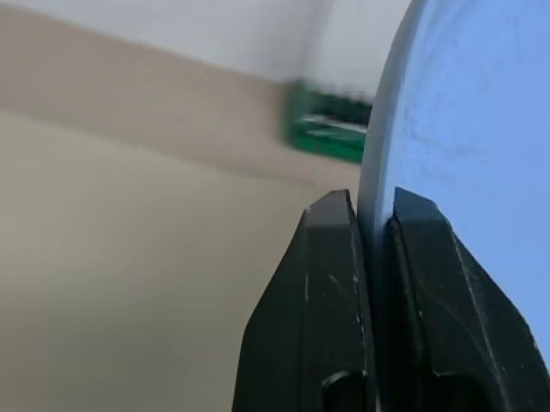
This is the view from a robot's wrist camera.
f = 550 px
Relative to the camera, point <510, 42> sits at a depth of 13 cm.
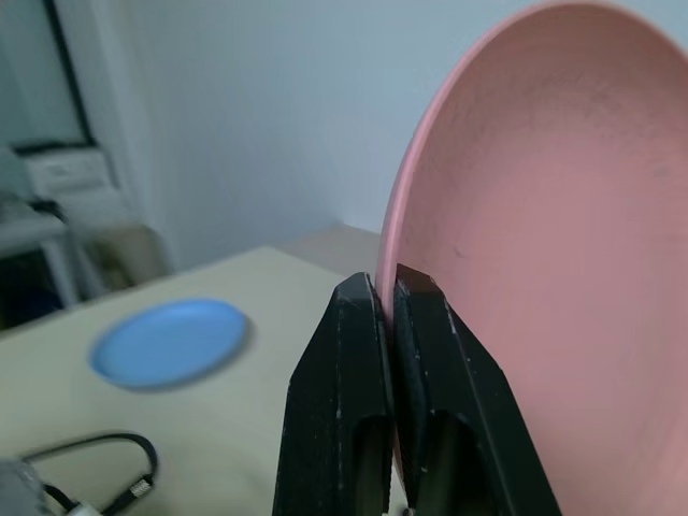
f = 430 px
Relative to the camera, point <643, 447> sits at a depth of 15 cm.
